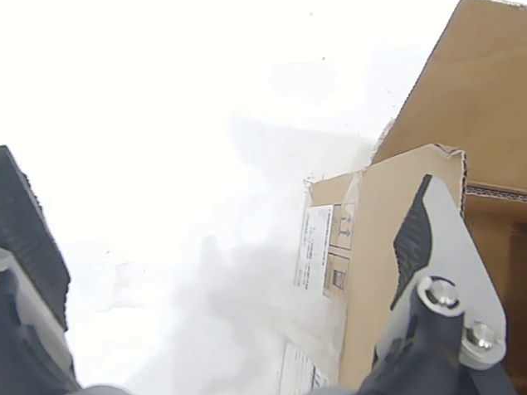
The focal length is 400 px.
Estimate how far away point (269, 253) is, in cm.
41.2
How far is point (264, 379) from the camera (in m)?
0.396
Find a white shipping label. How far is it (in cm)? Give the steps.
Position in the image: (318, 216)
Edges: (308, 289), (319, 206)
Apparent span = sqrt((319 - 308)^2 + (289 - 206)^2) = 84 px
True span: about 8.0 cm
Distance = focal length * true span / apparent span = 400 * 8.0 / 84 = 38.1 cm
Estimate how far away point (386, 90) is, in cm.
43.8
